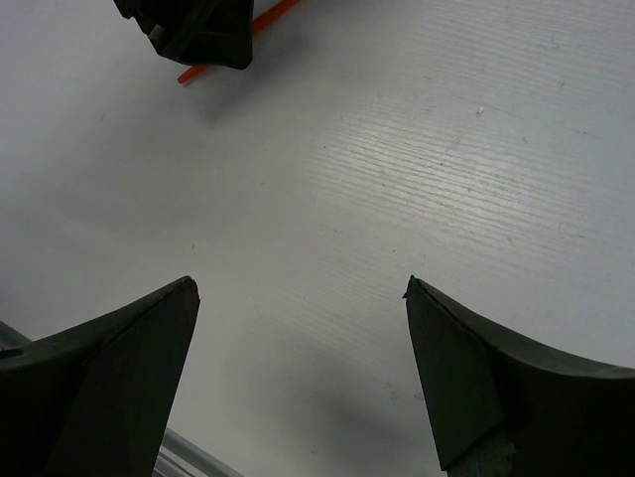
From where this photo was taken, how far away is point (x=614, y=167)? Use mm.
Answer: Roughly 215 millimetres.
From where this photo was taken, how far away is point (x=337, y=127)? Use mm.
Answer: Roughly 264 millimetres.
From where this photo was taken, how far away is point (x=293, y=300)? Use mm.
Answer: Roughly 266 millimetres.
